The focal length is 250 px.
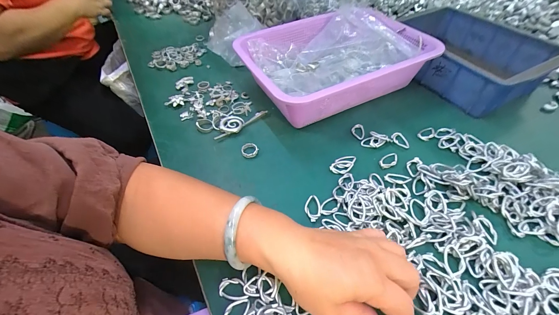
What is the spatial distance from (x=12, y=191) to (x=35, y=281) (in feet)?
0.234

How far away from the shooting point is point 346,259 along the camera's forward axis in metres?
0.191

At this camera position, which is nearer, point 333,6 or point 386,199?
point 386,199

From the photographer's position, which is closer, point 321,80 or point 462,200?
point 462,200

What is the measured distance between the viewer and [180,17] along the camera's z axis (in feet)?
2.248

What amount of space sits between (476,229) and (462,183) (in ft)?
0.181

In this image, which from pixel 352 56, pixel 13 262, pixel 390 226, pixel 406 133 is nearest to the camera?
pixel 13 262

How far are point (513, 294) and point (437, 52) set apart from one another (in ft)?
1.087

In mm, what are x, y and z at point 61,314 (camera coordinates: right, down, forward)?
(-130, 93, 147)

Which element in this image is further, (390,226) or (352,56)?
(352,56)

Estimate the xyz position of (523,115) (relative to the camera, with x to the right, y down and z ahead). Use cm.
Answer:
(39.8, -6.9, 40.2)

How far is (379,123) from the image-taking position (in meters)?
0.397

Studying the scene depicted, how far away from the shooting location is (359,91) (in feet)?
1.220

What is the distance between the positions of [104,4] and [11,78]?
1.033 ft

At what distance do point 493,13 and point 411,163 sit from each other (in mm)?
448

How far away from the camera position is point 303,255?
0.197 metres

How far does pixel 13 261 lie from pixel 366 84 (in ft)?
1.277

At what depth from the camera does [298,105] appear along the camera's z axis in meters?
0.321

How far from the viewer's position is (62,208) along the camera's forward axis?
19.7 centimetres

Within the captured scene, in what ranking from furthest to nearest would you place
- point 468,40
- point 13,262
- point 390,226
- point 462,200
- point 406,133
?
point 468,40 → point 406,133 → point 462,200 → point 390,226 → point 13,262

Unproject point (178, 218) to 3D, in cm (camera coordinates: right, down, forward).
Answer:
(-9.5, 5.7, 23.1)

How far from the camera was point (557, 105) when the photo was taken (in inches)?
15.69

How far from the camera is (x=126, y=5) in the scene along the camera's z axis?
0.757 meters
